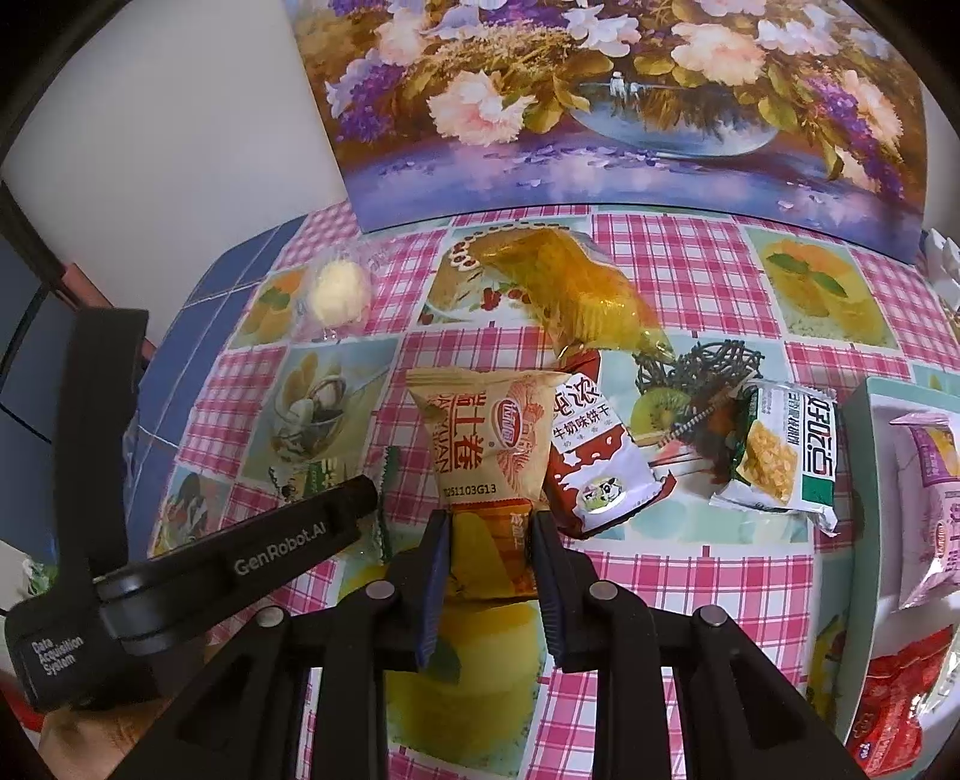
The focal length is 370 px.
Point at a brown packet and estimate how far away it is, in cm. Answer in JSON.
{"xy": [488, 423], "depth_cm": 12.1}
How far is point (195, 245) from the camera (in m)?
0.513
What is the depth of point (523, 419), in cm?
12.2
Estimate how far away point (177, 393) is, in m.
0.332
